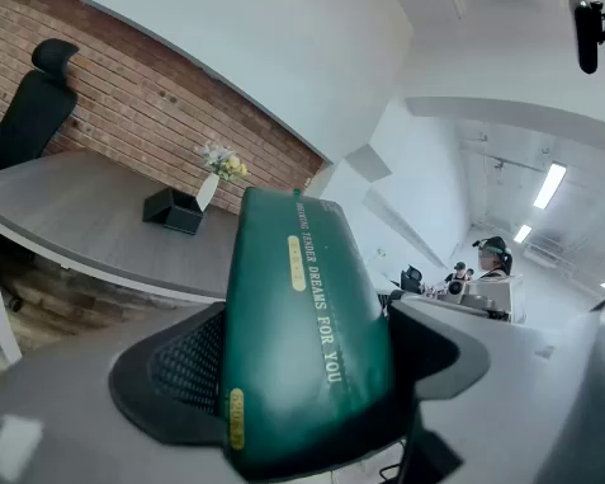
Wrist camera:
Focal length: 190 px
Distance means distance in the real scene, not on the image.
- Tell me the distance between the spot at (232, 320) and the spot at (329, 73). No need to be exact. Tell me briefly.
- Straight line: 141cm.
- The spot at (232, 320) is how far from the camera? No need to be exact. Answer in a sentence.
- The spot at (232, 320) sits about 8cm away.
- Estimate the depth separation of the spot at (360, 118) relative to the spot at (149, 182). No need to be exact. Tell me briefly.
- By about 36cm.
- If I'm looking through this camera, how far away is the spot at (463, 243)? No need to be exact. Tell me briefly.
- Close to 486cm.
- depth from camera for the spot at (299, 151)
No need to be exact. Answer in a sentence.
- It's about 126cm away.
